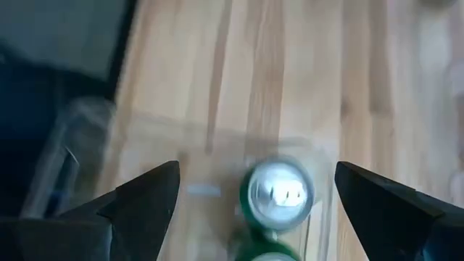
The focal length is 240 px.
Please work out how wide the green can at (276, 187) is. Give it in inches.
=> 2.3 inches
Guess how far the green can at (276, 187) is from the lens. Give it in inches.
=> 7.2 inches
